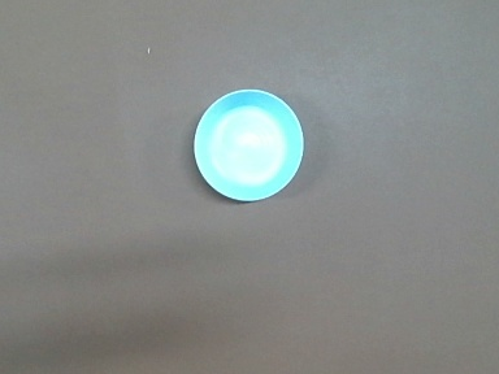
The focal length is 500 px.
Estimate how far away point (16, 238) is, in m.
0.627
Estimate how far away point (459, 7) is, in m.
0.553
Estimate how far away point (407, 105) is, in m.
0.576
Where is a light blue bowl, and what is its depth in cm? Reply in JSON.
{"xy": [248, 135], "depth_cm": 58.8}
